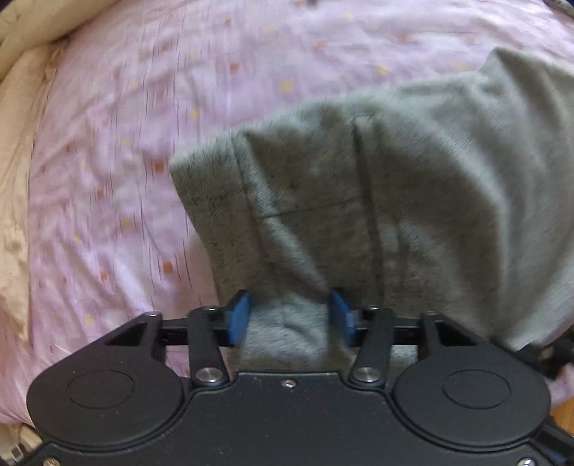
Looking through the camera, point (435, 210) is about twelve centimetres away.
The grey pants at (377, 200) appears at a camera distance of thirteen centimetres.
The real-world distance between the pink patterned bedsheet at (126, 144) and the grey pants at (377, 200) is approximately twenty-three centimetres.
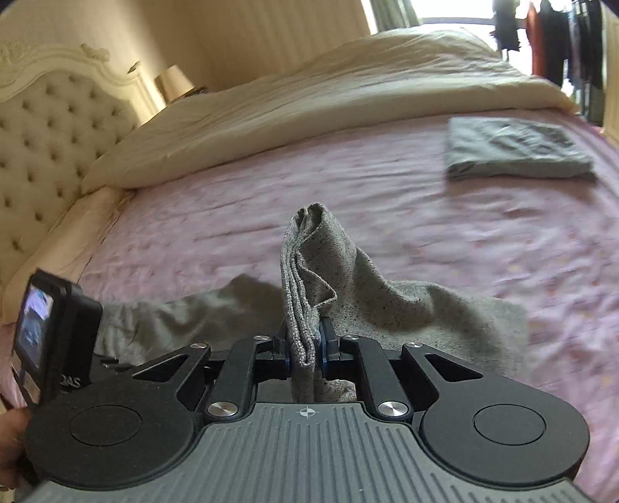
Looking through the camera, the folded grey garment at (514, 153) is about thirty-eight centimetres away.
The pink sheet at (386, 200) appears at a camera distance of forty-four centimetres.
The real-world distance between the pink sheet at (386, 200) and the pink bed at (426, 217) is approximately eight centimetres.
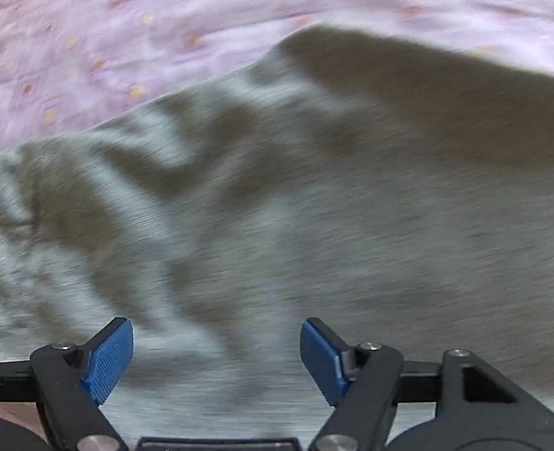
Looking through the camera, point (372, 88) is about twenty centimetres away.
Point (388, 188) appears at a camera distance of nineteen centimetres.
The real-world distance between point (388, 188) and point (372, 88) is approximately five centimetres.
